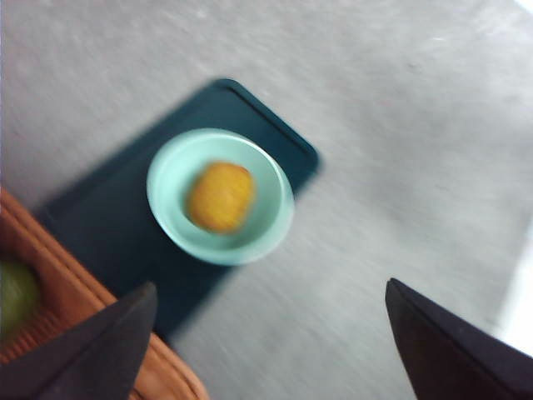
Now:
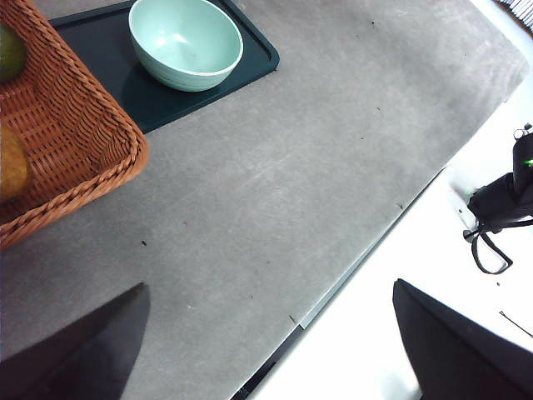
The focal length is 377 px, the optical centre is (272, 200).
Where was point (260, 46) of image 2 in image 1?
[295, 147]
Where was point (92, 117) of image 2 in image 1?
hidden
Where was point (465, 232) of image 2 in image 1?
out of view
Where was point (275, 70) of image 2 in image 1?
[317, 174]
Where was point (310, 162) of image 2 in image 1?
[381, 292]
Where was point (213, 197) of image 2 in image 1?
[284, 386]
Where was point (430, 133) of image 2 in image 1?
[503, 202]
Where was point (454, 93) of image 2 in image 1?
[518, 135]
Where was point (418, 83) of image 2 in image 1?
[477, 135]
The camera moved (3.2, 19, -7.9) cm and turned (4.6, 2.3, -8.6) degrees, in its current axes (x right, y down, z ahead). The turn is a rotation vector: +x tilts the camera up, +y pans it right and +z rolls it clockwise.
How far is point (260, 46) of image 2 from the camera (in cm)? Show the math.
Match in image 1: (295, 147)
Lens distortion: small
With the camera's turn undone = (295, 147) rotated by (-4.6, -2.3, 8.6) degrees = (285, 180)
Disparity in y = 180 - 46 = 134 px
Pixels from centre = 180 - 200 = -20 px
Depth = (focal length * move down - pixels from centre * move ahead) / disparity = (377 * 19 - (-20) * (-7.9)) / 134 = (7163 - 158) / 134 = 7005 / 134 = 52.3 cm
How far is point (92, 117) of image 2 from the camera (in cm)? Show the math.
Match in image 1: hidden, so can't triangulate
Depth by eye ≈ 33.6 cm
